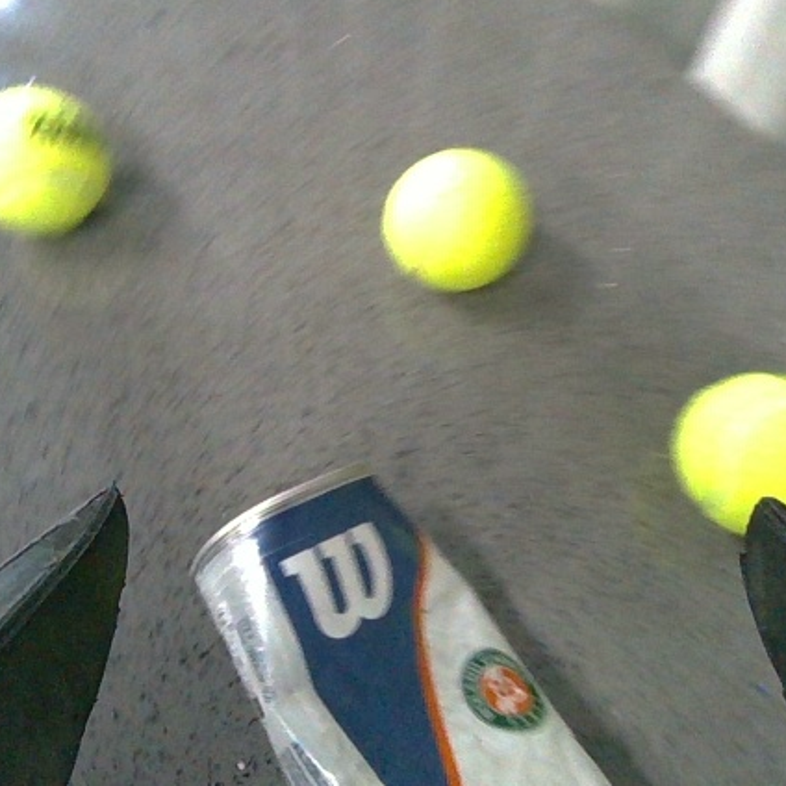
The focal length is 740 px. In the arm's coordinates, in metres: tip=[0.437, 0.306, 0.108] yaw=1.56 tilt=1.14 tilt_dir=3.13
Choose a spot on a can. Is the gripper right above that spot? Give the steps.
Can: at (377, 666)
Spot straight below the gripper: (379, 702)
Gap right in the image ≈ 0.000 m
Gap up in the image ≈ 0.011 m
Image right, in the arm's axes = (cos(yaw), sin(yaw)) = (cos(1.56), sin(1.56)) = (0.011, 1.000)
Image up, in the arm's axes = (-sin(yaw), cos(yaw)) = (-1.000, 0.011)
Move = gap right × image right + gap up × image up = 0.000 × (0.011, 1.000) + 0.011 × (-1.000, 0.011) = (-0.011, 0.000) m
New position = tip + move = (0.437, 0.306) + (-0.011, 0.000) = (0.426, 0.306) m
Length of the move = √((-0.011)² + 0.000²) = 0.011 m
Lined up (within 0.02 m)? 0.011 < 0.02, so yes
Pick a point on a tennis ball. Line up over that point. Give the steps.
Tennis ball: at (460, 206)
Spot straight below the gripper: (379, 702)
Gap right in the image ≈ 0.036 m
Gap up in the image ≈ 0.201 m
Image right, in the arm's axes = (cos(yaw), sin(yaw)) = (cos(1.56), sin(1.56)) = (0.011, 1.000)
Image up, in the arm's axes = (-sin(yaw), cos(yaw)) = (-1.000, 0.011)
Move = gap right × image right + gap up × image up = 0.036 × (0.011, 1.000) + 0.201 × (-1.000, 0.011) = (-0.201, 0.038) m
New position = tip + move = (0.437, 0.306) + (-0.201, 0.038) = (0.236, 0.344) m
Length of the move = √((-0.201)² + 0.038²) = 0.205 m
Lined up before the move (within 0.02 m)? 0.205 ≥ 0.02, so no
